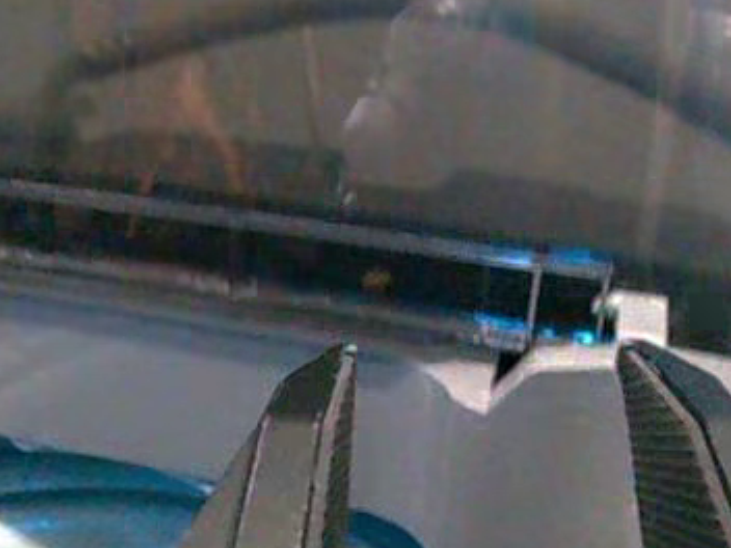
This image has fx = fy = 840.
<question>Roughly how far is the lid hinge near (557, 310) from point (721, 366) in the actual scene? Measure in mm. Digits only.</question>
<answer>47</answer>
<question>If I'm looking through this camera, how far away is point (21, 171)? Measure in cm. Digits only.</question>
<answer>30.7</answer>
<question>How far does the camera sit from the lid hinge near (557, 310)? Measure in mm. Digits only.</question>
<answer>229</answer>
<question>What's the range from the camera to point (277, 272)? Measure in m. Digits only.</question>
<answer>0.263</answer>
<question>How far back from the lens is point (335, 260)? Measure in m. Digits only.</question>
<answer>0.253</answer>
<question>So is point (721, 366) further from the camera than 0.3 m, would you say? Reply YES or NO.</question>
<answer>NO</answer>
